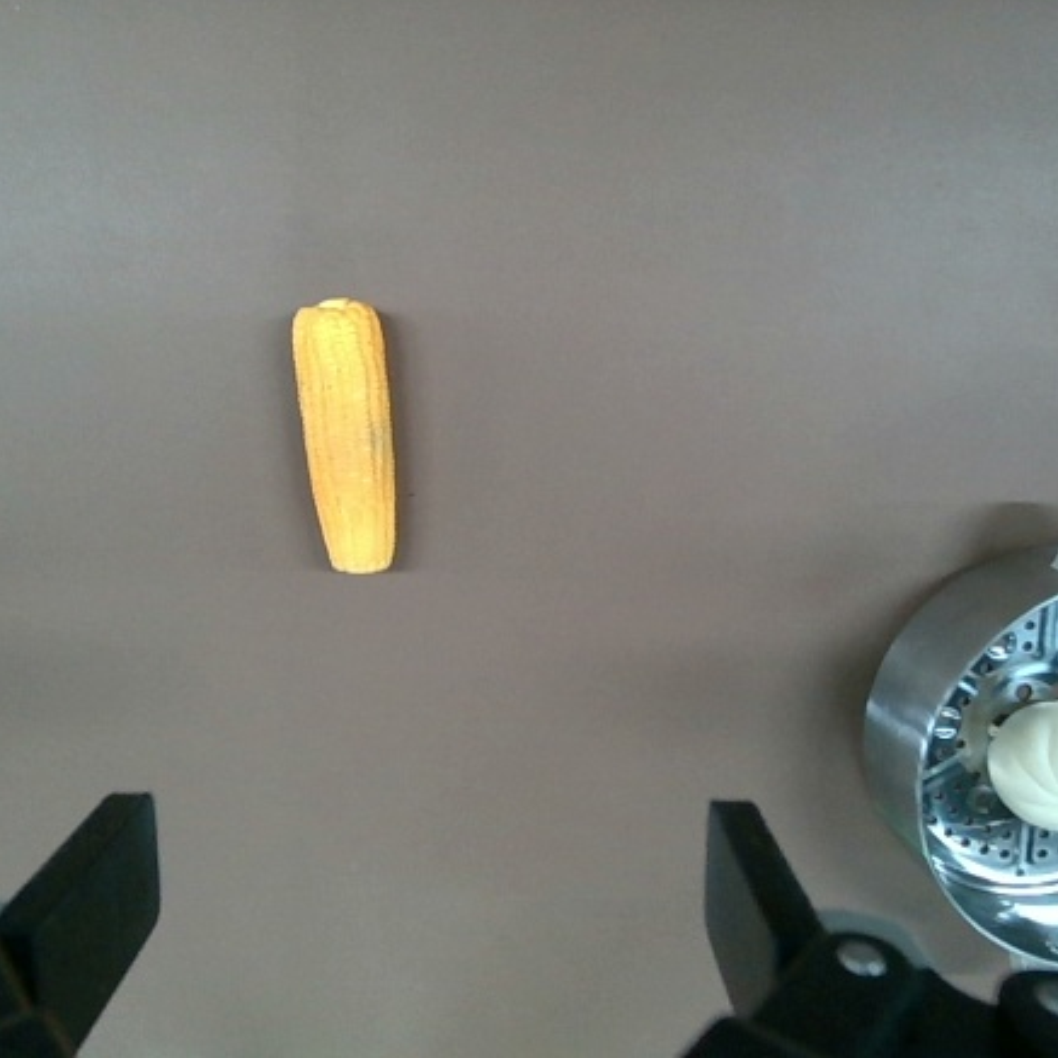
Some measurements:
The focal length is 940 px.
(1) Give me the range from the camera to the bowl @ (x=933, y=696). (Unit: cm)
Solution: The bowl @ (x=933, y=696) sits about 51.9 cm away.
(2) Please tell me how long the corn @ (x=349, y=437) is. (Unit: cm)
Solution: It's about 15.5 cm long.
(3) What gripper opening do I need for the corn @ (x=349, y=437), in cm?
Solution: Maybe 5.0 cm.
